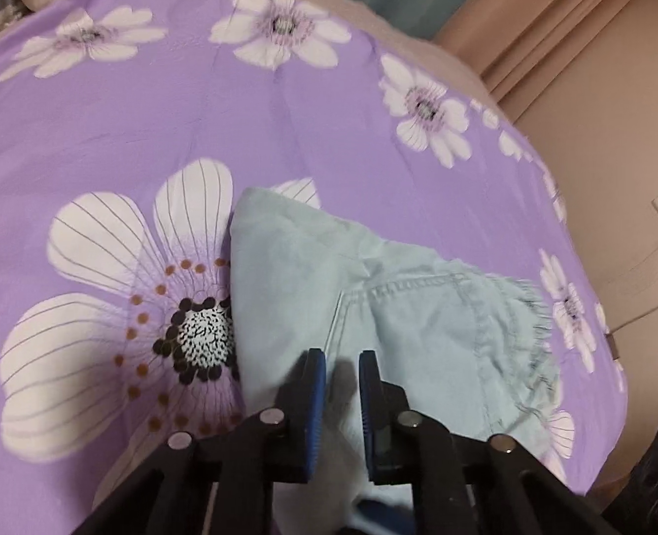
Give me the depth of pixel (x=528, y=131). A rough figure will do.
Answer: Estimated at 1.28 metres.
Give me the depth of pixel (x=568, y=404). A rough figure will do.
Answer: Estimated at 0.26 metres.
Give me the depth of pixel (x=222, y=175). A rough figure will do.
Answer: Estimated at 0.20 metres.
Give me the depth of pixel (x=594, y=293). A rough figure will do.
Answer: Estimated at 0.59 metres.
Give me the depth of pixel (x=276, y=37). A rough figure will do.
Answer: Estimated at 0.37 metres.
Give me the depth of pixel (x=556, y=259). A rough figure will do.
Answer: Estimated at 0.52 metres.
